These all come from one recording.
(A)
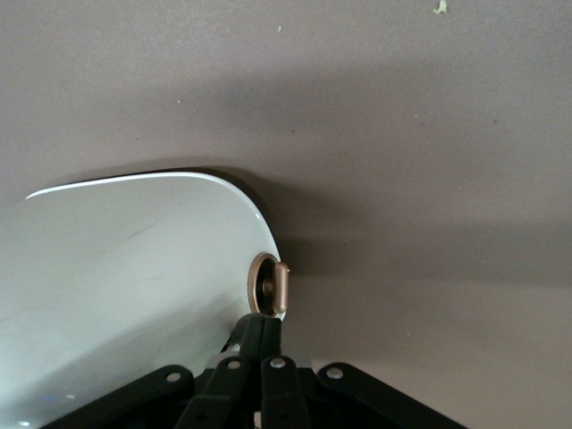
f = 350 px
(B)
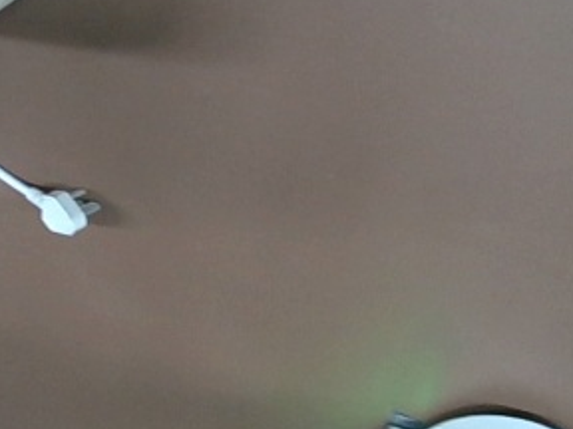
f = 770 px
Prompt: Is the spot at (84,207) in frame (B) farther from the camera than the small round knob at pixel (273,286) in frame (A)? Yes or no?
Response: yes

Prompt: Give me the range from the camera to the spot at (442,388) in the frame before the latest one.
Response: 10.1 inches

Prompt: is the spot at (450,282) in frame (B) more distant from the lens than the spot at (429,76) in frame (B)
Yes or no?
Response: yes

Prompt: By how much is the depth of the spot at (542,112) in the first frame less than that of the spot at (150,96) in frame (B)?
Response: 14.8 inches

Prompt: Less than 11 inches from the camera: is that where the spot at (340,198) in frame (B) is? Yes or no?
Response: no

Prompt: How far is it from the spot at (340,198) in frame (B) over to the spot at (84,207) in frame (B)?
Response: 7.8 inches

